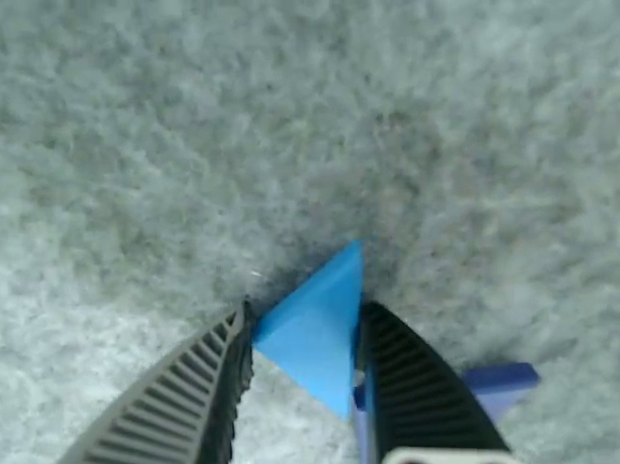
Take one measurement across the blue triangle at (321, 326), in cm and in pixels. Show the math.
Physical span ≈ 2.2 cm
Opposite edges: (260, 320), (356, 330)
Apparent span = sqrt((356 - 260)^2 + (330 - 320)^2) = 97 px
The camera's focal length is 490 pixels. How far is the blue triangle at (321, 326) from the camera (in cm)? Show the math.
Depth = focal length * physical span / apparent span = 490 * 2.2 / 97 = 11.1 cm
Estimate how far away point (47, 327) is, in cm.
11.1
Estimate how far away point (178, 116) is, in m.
0.09
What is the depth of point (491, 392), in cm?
12.5
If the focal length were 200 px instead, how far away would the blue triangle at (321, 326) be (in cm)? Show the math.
Depth = focal length * physical span / apparent span = 200 * 2.2 / 97 = 4.5 cm
